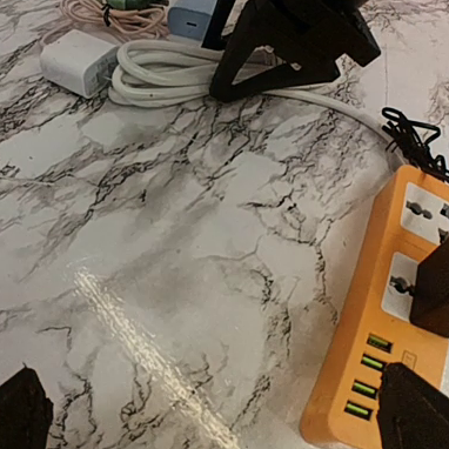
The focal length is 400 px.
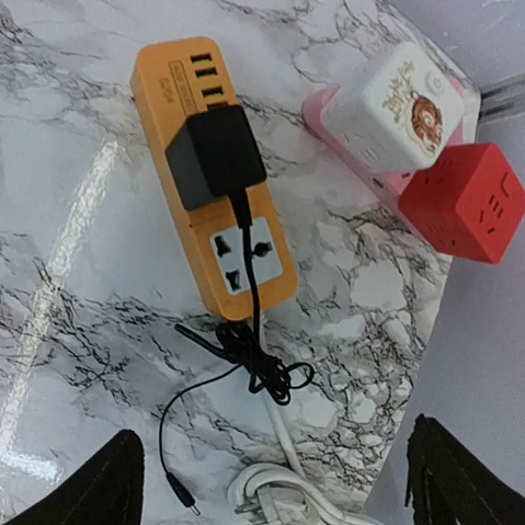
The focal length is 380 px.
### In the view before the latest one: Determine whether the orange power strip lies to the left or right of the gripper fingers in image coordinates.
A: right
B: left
A

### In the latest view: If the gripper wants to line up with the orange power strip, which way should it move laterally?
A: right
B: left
B

